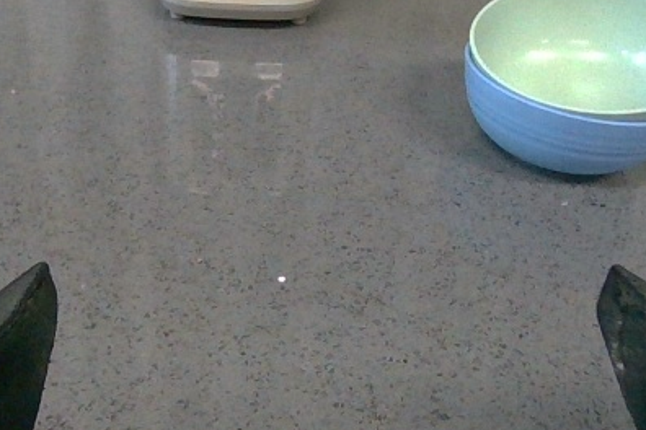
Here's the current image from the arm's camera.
### To get my fingers lined up with the blue bowl at pixel (557, 140), which way and how far do I move sideways? Tell me briefly.
About 6.0 inches to the right.

### Quick one: lateral offset from the jaws to the green bowl at pixel (607, 51)? Tell me briefly.
8.7 inches to the right, approximately.

### How far must the end effector move forward until its tips are level with the blue bowl at pixel (557, 140)? Tell me briefly.
9.1 inches forward.

